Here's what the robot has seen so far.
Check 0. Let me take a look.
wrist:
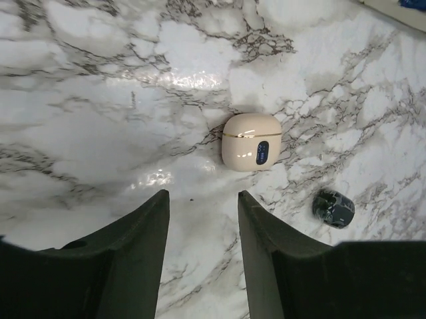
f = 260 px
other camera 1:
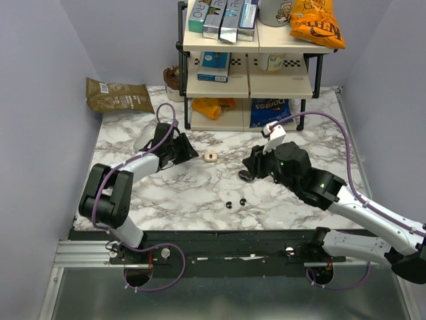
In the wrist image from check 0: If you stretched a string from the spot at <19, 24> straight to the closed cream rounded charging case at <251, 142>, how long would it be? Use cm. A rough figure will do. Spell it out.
fifteen centimetres
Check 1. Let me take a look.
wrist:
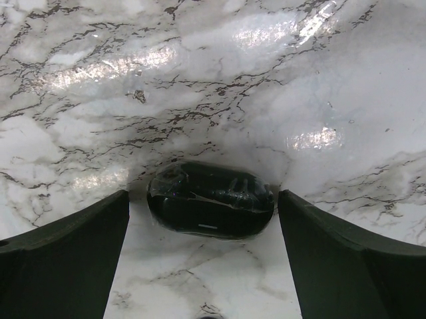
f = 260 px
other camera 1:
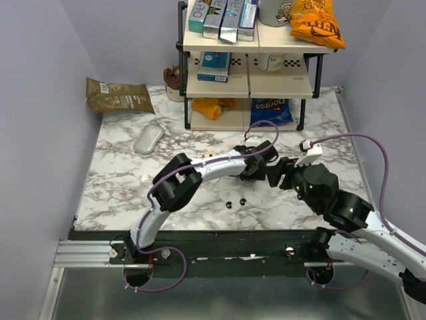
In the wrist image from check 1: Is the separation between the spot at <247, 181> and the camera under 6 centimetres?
no
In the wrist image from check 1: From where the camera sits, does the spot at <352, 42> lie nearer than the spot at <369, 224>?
yes
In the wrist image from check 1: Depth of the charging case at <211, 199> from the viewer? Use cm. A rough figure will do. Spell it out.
thirteen centimetres
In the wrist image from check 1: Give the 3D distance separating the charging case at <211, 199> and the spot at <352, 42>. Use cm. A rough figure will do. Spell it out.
ten centimetres
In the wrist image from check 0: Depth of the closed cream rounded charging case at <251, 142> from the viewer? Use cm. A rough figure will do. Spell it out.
nineteen centimetres
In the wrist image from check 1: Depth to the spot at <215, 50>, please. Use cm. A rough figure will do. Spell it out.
thirteen centimetres
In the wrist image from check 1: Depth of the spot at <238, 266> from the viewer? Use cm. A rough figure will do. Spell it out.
seventeen centimetres
